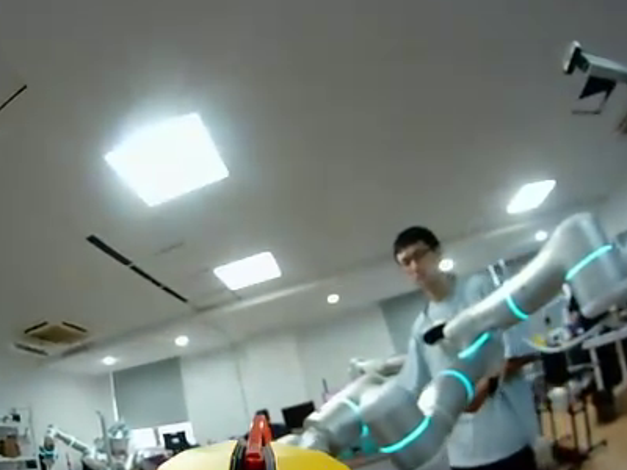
(1) Which is further into the scene, the point at [8, 447] or the point at [85, 433]?
Solution: point at [85, 433]
(2) Could you work out the distance between the point at [36, 166] and the point at [480, 237]? Give it in metres. Just the number.
Solution: 4.96
(3) Tell me the distance from the viewpoint to the point at [314, 165]. Give it in metres. Just the number.
Solution: 2.36
(4) what is distance of the point at [480, 237] to the camera
Give it in metres. Just the number.
Solution: 4.39
